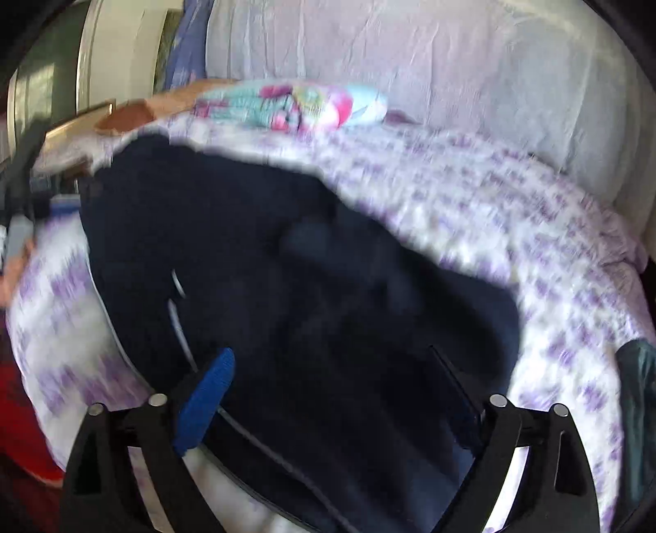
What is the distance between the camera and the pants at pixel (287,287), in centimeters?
Estimated at 14.2 centimeters.
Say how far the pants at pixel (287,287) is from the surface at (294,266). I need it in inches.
Straight line: 0.6 inches.
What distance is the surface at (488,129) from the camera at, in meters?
Maybe 0.520 meters.
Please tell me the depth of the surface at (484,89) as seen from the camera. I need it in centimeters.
Close to 46.0 centimeters.
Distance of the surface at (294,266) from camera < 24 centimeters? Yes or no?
yes
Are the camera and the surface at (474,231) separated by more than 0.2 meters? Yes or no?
yes
